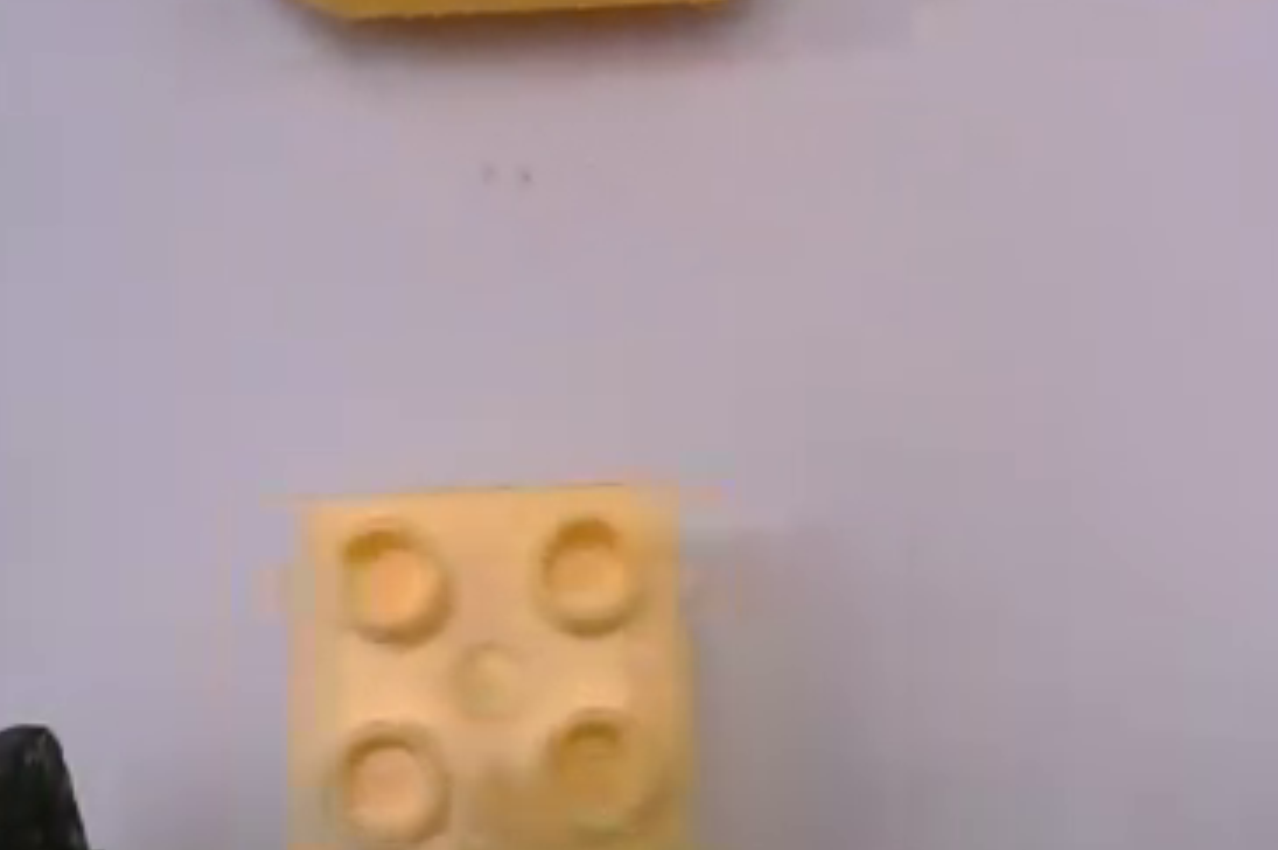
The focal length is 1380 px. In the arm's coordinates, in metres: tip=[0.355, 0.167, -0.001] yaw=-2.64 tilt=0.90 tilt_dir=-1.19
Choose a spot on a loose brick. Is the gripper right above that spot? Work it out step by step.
Loose brick: at (488, 774)
Going straight down, the gripper lands at: (719, 821)
Gap right in the picture ≈ -0.018 m
Gap up in the picture ≈ 0.003 m
Picture right, in the arm's axes = (cos(yaw), sin(yaw)) = (cos(-2.64), sin(-2.64)) = (-0.877, -0.481)
Picture up, in the arm's axes = (-sin(yaw), cos(yaw)) = (0.481, -0.877)
Move = gap right × picture right + gap up × picture up = -0.018 × (-0.877, -0.481) + 0.003 × (0.481, -0.877) = (0.017, 0.006) m
Goal = tip + move = (0.355, 0.167) + (0.017, 0.006) = (0.372, 0.173) m
Distance to move = √(0.017² + 0.006²) = 0.018 m
Lined up (within 0.02 m)? 0.018 < 0.02, so yes
